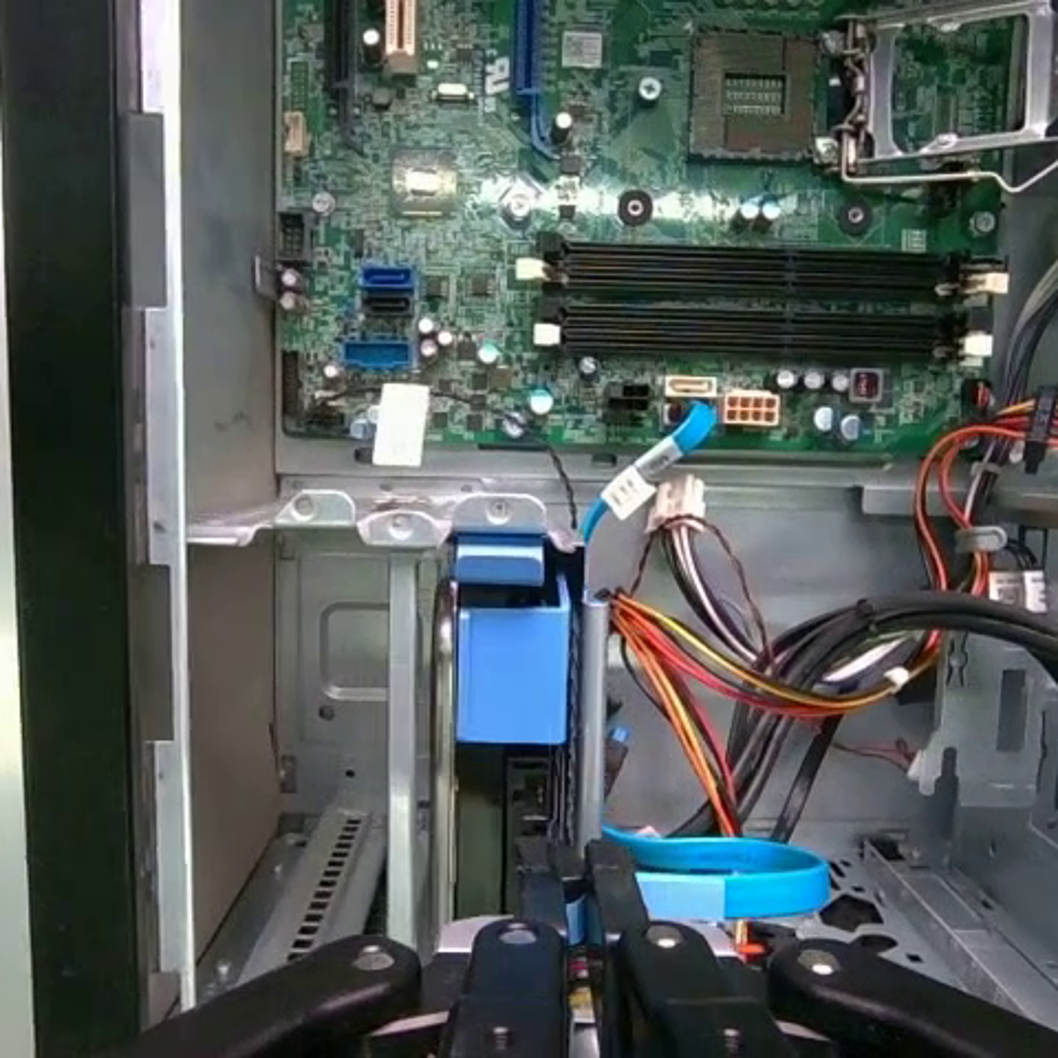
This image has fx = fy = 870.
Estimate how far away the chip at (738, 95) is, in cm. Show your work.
Real span ~ 4.1 cm
Endpoints: (693, 95), (814, 95)
Span in the image = 814 - 693 = 121 px
Distance from the camera = focal length * real span / span in the image = 870 * 4.1 / 121 = 29.5 cm
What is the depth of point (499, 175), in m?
0.29
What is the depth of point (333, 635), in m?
0.33
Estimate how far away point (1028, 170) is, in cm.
28.1
